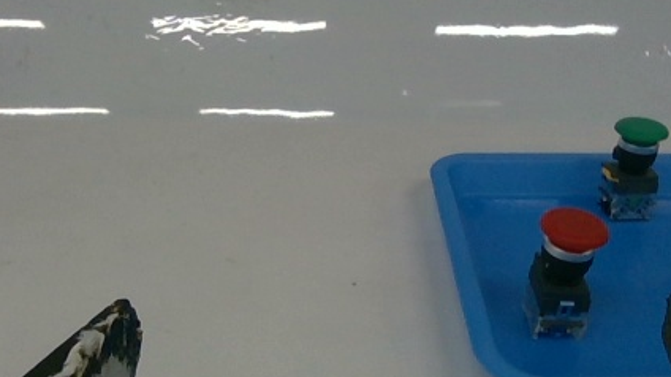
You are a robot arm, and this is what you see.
What's the minimum gripper opening that fits around the red button seen at (572, 230)? 4cm
Say how far the green button seen at (643, 132) is from the red button seen at (572, 230). 16cm
